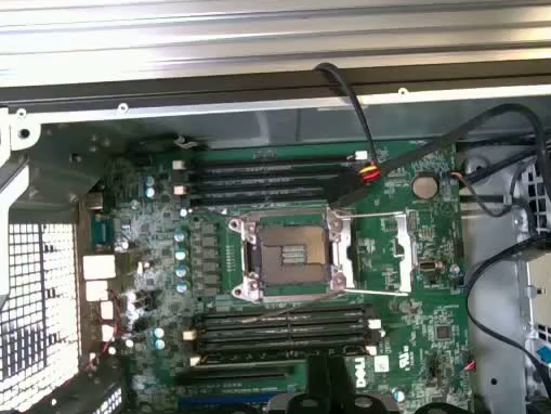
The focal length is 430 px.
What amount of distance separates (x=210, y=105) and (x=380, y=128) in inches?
4.85

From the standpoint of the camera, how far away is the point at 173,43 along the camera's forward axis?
38.7cm

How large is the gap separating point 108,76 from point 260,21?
0.477 feet

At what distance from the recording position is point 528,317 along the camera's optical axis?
10.66 inches

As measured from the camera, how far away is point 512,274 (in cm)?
36.4

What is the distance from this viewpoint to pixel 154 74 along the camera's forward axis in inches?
15.23

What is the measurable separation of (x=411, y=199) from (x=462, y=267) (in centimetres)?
7.1

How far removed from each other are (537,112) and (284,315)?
236mm

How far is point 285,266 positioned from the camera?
35.6 cm

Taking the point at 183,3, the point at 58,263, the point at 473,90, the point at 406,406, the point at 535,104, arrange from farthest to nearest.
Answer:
1. the point at 183,3
2. the point at 406,406
3. the point at 58,263
4. the point at 535,104
5. the point at 473,90

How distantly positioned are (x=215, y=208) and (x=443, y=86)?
0.695 feet

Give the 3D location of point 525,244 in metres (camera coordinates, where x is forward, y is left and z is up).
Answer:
(0.275, -0.167, -0.025)

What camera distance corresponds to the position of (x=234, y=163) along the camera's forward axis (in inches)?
14.18

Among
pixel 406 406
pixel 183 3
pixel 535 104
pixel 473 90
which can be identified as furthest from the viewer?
pixel 183 3

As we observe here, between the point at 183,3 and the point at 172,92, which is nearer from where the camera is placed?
the point at 172,92

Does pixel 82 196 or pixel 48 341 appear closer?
pixel 48 341

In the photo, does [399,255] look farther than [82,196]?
Yes

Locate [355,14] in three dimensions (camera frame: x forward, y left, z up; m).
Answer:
(0.385, -0.073, 0.176)

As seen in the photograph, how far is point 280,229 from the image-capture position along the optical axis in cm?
35.7

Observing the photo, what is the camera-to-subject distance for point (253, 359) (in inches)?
13.35

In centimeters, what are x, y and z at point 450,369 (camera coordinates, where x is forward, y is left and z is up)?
(35.0, -14.7, -13.6)

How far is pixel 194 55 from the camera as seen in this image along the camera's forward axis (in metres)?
0.386

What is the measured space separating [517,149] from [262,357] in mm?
284
